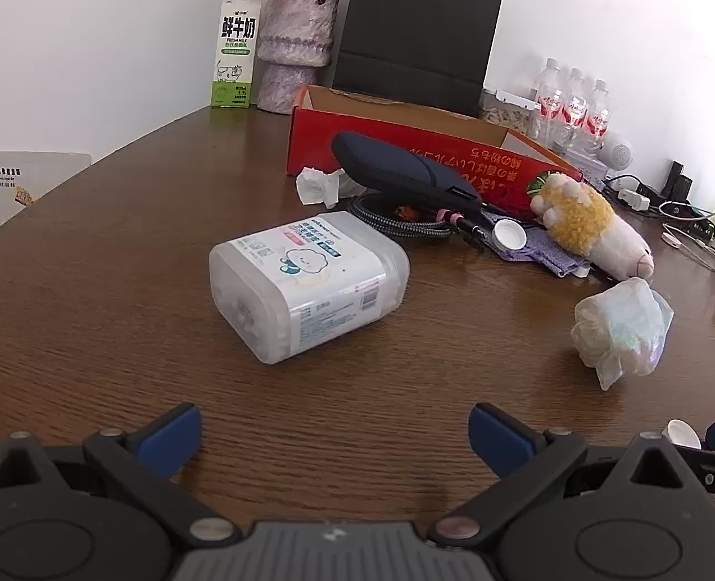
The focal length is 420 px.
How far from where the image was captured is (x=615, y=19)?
63.2 centimetres

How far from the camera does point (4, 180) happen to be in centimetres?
85.0

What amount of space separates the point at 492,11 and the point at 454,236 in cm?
50.2

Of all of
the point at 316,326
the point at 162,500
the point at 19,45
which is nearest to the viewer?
the point at 162,500

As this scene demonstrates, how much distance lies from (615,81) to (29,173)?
57.67 inches

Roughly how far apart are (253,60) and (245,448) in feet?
2.366

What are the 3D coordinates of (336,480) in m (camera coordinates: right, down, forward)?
(-0.007, 0.072, 0.148)

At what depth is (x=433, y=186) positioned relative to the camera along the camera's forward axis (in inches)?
12.84

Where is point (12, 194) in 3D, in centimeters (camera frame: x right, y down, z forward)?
(-98.0, -28.8, 87.4)

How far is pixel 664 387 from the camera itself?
0.236m

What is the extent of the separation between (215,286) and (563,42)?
2.820ft

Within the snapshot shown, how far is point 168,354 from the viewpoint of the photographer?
18.3cm

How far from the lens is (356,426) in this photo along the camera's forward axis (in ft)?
0.564

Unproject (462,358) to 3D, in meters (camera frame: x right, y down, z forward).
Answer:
(0.058, 0.037, 0.223)

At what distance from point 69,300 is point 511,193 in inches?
15.24

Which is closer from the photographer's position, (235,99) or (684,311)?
(684,311)

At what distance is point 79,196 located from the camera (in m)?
0.306

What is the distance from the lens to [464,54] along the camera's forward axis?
0.623 m

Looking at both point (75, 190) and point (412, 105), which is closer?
point (75, 190)

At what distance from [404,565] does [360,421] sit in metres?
0.126

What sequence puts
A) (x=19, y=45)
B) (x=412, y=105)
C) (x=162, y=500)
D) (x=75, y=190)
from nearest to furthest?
(x=162, y=500)
(x=75, y=190)
(x=412, y=105)
(x=19, y=45)

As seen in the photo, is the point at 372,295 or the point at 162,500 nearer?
the point at 162,500

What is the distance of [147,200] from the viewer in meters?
0.316
